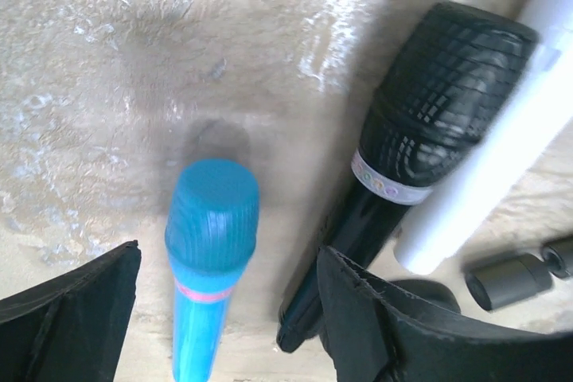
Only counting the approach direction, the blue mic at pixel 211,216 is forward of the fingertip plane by 0.006m.
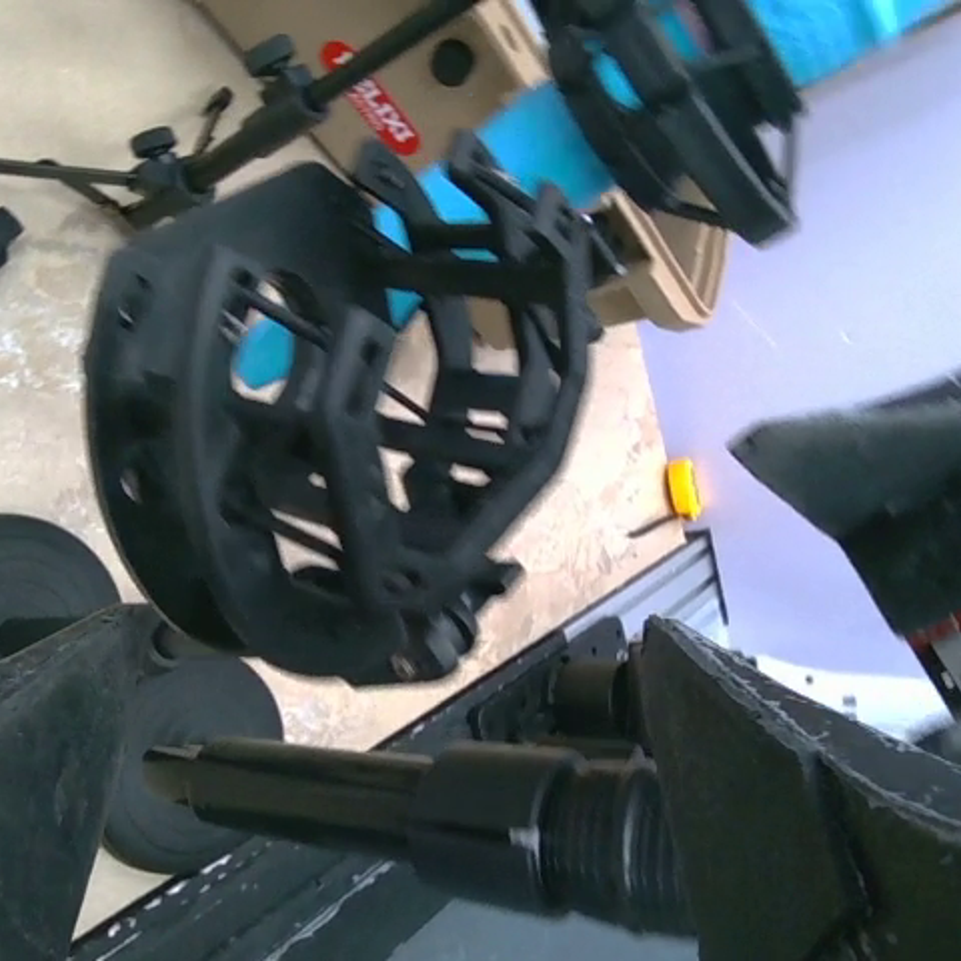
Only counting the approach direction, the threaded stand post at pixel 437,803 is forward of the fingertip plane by 0.017m.
